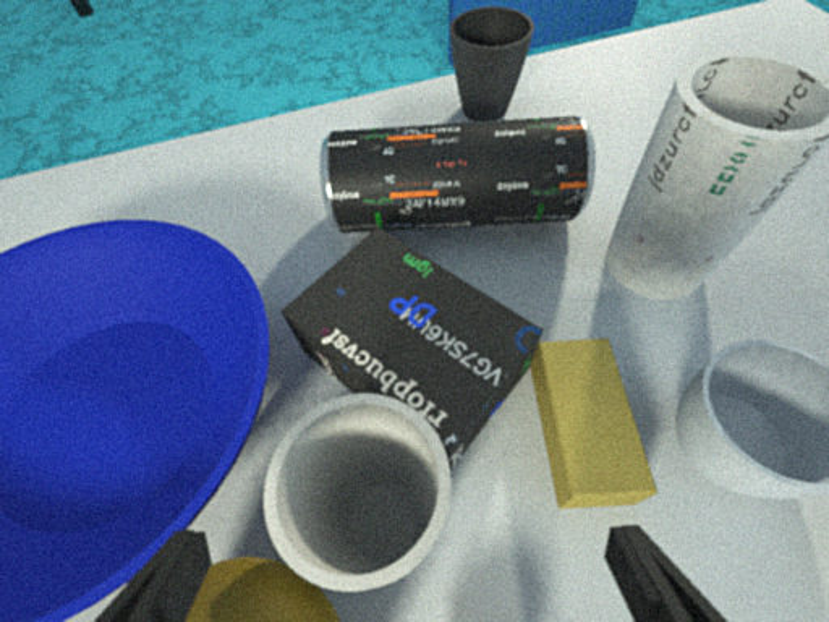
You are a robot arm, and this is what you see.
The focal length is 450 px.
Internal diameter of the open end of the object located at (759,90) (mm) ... 45 mm
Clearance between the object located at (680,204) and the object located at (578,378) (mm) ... 46 mm
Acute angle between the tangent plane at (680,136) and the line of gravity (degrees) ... 0°
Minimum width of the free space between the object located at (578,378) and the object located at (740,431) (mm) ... 19 mm
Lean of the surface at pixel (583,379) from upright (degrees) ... 90°
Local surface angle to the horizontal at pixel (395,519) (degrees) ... 0°
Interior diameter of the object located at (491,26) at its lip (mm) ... 46 mm
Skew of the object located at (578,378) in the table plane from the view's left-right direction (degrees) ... 87°
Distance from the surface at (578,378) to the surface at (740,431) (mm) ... 72 mm
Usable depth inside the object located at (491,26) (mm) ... 50 mm
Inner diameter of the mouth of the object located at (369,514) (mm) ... 41 mm
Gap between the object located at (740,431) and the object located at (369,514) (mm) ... 95 mm
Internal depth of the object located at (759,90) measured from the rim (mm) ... 92 mm
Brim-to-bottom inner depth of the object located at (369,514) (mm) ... 71 mm
